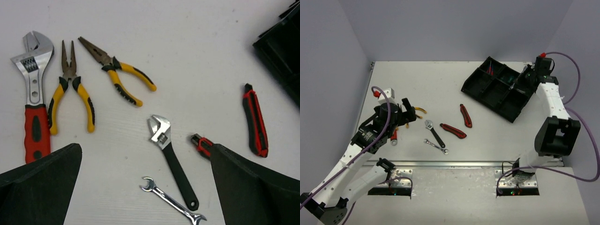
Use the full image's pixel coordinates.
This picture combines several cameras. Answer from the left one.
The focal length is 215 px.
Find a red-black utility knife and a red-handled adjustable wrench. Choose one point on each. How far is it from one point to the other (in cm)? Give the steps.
Red-black utility knife: pixel (255, 121), depth ≈ 44.5 cm
Red-handled adjustable wrench: pixel (34, 99), depth ≈ 33.4 cm
Offset in the image plane ≈ 40.1 cm
Depth offset = 44.5 - 33.4 = 11.1 cm
Distance = √(offset in the image plane² + depth offset²) = √(40.1² + 11.1²) = 41.6 cm
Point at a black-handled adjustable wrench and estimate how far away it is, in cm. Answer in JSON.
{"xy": [171, 163], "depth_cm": 38.8}
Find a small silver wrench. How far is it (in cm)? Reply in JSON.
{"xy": [173, 203], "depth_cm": 38.3}
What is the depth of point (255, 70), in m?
0.486
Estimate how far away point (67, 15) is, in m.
0.378
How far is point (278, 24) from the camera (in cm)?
43.0
